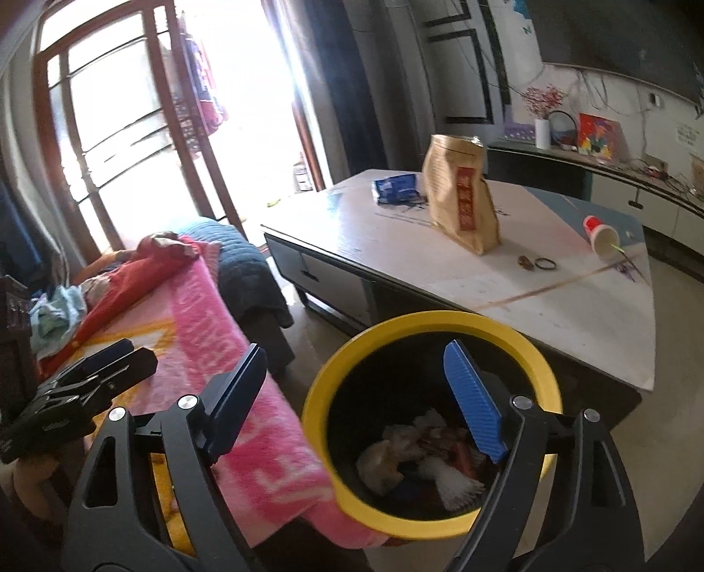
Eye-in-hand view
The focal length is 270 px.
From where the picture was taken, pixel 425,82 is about 153 centimeters away.
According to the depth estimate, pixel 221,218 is 164 centimeters from the camera.
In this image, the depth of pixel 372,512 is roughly 17 centimeters.
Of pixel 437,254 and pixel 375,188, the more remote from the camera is pixel 375,188.
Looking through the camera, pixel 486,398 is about 8 centimeters away.
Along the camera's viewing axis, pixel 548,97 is 108 centimeters out.
